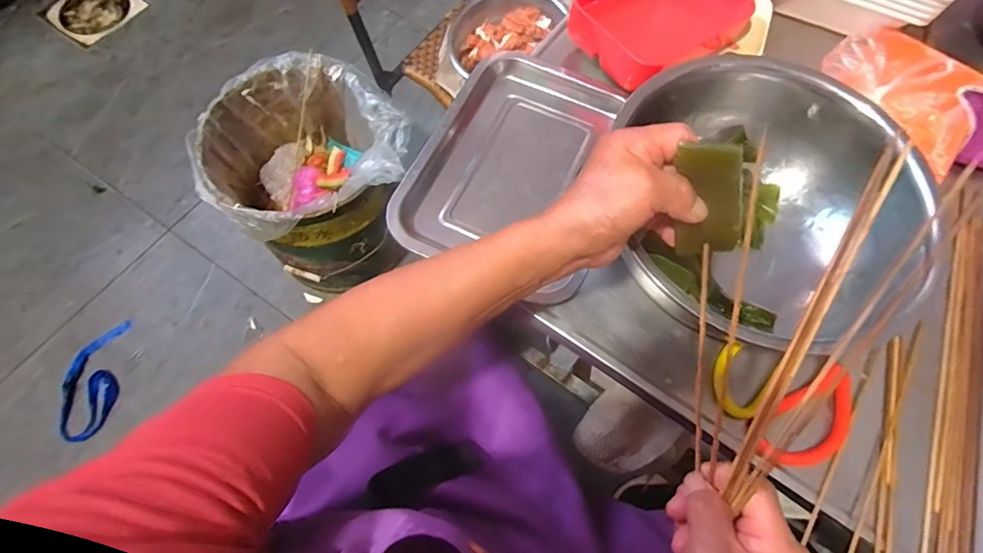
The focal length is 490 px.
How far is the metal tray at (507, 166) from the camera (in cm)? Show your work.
Edge pixels: (553, 66), (426, 256)
Actual size ≈ 22.5 cm
Apparent size = √((553 - 426)² + (256 - 66)²) = 229 px
Depth = focal length × actual size / apparent size = 490 × 22.5 / 229 = 48.1 cm
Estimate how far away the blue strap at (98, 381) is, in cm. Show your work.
Edge pixels: (130, 320), (66, 441)
Actual size ≈ 25.5 cm
Apparent size = √((130 - 66)² + (441 - 320)²) = 137 px
Depth = focal length × actual size / apparent size = 490 × 25.5 / 137 = 91.2 cm
